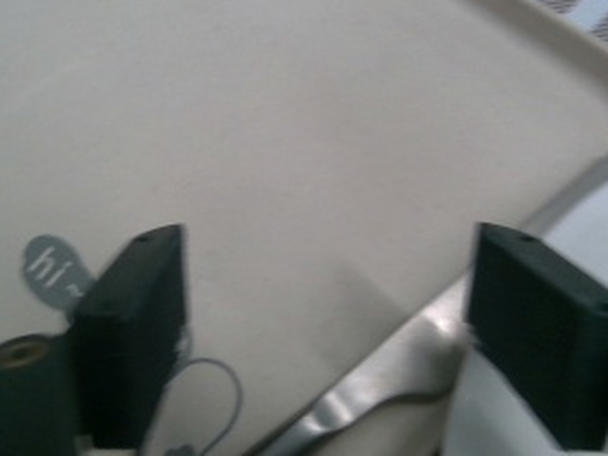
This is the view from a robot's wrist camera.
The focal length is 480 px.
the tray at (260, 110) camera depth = 6.6 in
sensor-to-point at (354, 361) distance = 5.4 in
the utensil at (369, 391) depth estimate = 5.2 in
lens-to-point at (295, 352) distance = 5.4 in
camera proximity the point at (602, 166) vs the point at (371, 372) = the point at (371, 372)
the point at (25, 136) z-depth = 6.5 in
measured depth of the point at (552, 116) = 6.4 in
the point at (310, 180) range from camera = 6.2 in
